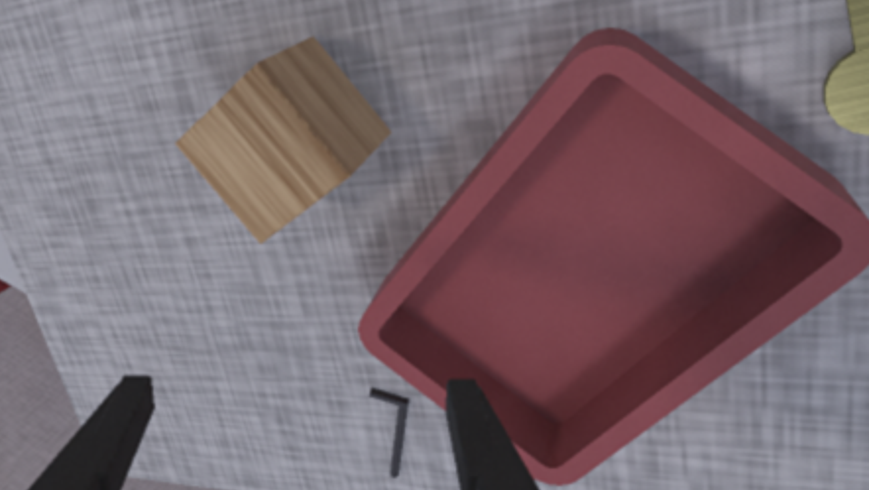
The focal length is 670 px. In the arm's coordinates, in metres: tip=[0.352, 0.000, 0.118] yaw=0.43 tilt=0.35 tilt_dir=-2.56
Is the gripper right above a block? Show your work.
Block: at (284, 138)
Spot straight below the gripper: (421, 201)
Gap right in the picture ~ -0.031 m
Gap up in the picture ~ 0.033 m
Picture right, in the arm's axes = (cos(yaw), sin(yaw)) = (cos(0.43), sin(0.43)) = (0.909, 0.417)
Picture up, in the arm's axes = (-sin(yaw), cos(yaw)) = (-0.417, 0.909)
Move = gap right * picture right + gap up * picture up = -0.031 * (0.909, 0.417) + 0.033 * (-0.417, 0.909) = (-0.042, 0.017) m
New position = tip + move = (0.352, 0.000) + (-0.042, 0.017) = (0.310, 0.017) m
Distance to move = sqrt((-0.042)**2 + 0.017**2) = 0.045 m
Lined up (within 0.02 m)? 0.045 >= 0.02, so no
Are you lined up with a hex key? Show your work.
Hex key: at (400, 426)
Spot straight below the gripper: (421, 201)
Gap right in the picture ~ -0.002 m
Gap up in the picture ~ -0.099 m
Picture right, in the arm's axes = (cos(yaw), sin(yaw)) = (cos(0.43), sin(0.43)) = (0.909, 0.417)
Picture up, in the arm's axes = (-sin(yaw), cos(yaw)) = (-0.417, 0.909)
Move = gap right * picture right + gap up * picture up = -0.002 * (0.909, 0.417) + (-0.099) * (-0.417, 0.909) = (0.039, -0.091) m
New position = tip + move = (0.352, 0.000) + (0.039, -0.091) = (0.391, -0.091) m
Distance to move = sqrt(0.039**2 + (-0.091)**2) = 0.099 m
Lined up (within 0.02 m)? 0.099 >= 0.02, so no
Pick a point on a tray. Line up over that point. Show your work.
Tray: at (614, 256)
Spot straight below the gripper: (421, 201)
Gap right in the picture ~ 0.065 m
Gap up in the picture ~ -0.007 m
Picture right, in the arm's axes = (cos(yaw), sin(yaw)) = (cos(0.43), sin(0.43)) = (0.909, 0.417)
Picture up, in the arm's axes = (-sin(yaw), cos(yaw)) = (-0.417, 0.909)
Move = gap right * picture right + gap up * picture up = 0.065 * (0.909, 0.417) + (-0.007) * (-0.417, 0.909) = (0.062, 0.021) m
New position = tip + move = (0.352, 0.000) + (0.062, 0.021) = (0.414, 0.021) m
Distance to move = sqrt(0.062**2 + 0.021**2) = 0.065 m
Lined up before moving (within 0.02 m)? 0.065 >= 0.02, so no
